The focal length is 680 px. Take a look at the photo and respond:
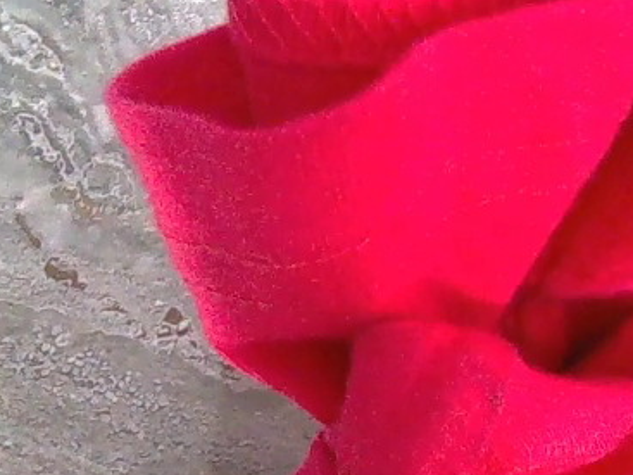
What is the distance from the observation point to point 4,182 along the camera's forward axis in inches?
7.39

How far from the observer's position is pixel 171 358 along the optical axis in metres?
0.206

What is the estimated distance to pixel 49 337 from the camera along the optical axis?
18.9 cm

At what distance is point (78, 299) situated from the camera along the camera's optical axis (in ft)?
0.636

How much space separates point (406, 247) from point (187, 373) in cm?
14.5

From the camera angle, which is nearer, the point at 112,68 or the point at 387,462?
the point at 387,462

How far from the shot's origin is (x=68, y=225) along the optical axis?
0.639 feet

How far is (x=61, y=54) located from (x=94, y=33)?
1.2 cm

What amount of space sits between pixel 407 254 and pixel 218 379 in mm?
147

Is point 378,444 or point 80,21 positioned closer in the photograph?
point 378,444

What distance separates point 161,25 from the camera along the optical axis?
215 mm

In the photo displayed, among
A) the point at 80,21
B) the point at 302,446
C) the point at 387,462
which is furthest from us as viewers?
the point at 302,446

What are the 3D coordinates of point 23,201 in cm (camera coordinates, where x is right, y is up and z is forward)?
(-7.8, 0.9, 18.9)

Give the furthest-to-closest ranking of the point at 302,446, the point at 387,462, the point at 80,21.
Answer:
the point at 302,446 → the point at 80,21 → the point at 387,462

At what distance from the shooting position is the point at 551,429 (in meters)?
0.075

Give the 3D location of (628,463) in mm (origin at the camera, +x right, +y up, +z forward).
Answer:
(41, -29, 83)

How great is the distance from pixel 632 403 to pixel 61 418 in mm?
156

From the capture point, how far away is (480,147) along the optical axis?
0.075 meters

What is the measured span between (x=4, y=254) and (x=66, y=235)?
0.016 m

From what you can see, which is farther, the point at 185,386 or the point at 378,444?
the point at 185,386

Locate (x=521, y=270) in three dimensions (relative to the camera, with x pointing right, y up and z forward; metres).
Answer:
(0.025, -0.004, 0.082)

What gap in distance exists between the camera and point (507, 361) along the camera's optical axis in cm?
7.3
